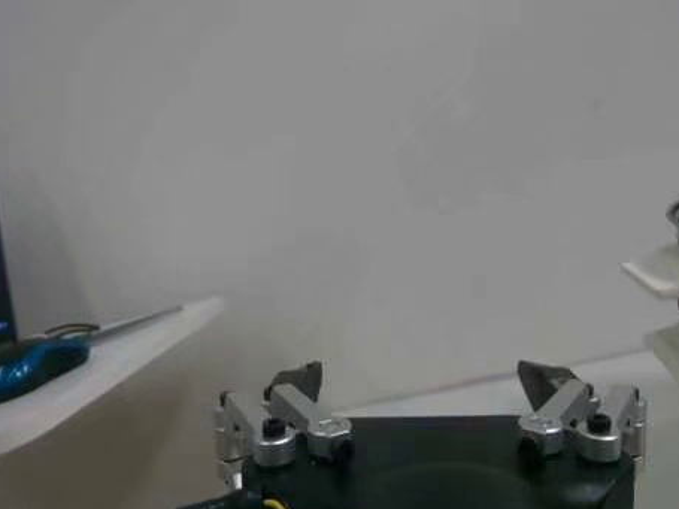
Input: Give me the depth of the point at (142, 354). Measure in cm. Just the number.
Output: 47.3
Input: i need the depth for the point at (549, 260)
Measure in cm. Just the number.
Output: 60.7
Input: The point at (488, 287) is how far from the camera (cm)? Just the number.
Output: 63.3
Input: Nearer to camera: the point at (170, 199), or the point at (545, 315)?
Output: point at (545, 315)
Input: how far is the point at (488, 287) from the point at (549, 260) in real life
Measure in cm. Just the number.
Output: 8.6
Input: I want to know how far the point at (309, 320) is from the camera. Measure in cm. Just the number.
Output: 70.3
